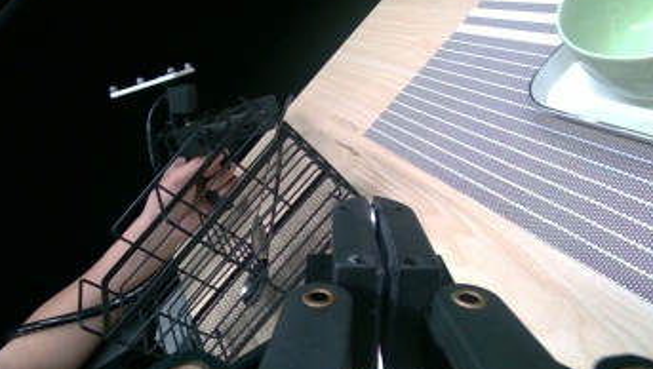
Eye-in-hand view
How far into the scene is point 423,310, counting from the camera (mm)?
76 millimeters

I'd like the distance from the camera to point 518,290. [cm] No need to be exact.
26 centimeters

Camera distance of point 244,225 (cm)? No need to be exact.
50 centimeters

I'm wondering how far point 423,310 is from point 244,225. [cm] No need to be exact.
44 centimeters

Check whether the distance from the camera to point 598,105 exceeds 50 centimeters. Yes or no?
no

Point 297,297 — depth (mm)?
70 millimeters

